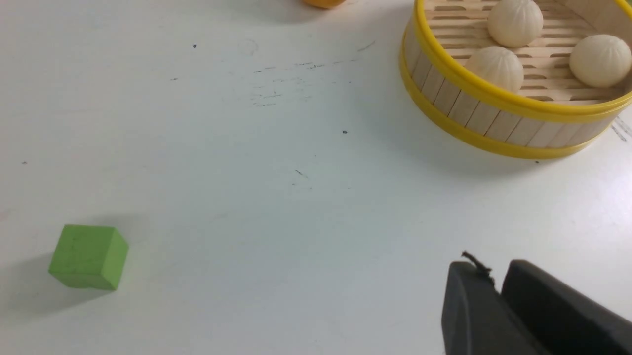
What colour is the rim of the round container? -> The rim is yellow.
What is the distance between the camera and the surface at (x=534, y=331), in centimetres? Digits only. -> 9.7
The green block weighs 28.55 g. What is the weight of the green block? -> 28.55 g
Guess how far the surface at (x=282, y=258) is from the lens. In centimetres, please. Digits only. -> 33.4
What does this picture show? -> A scuffed white surface holds a green block at the left and a round, yellow-rimmed container with pale rounded objects in it at the upper right, with dark gripper fingers at the lower right and part of an orange object at the top edge.
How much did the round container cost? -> Can't tell from the photo.
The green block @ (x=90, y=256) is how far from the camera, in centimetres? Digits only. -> 28.9
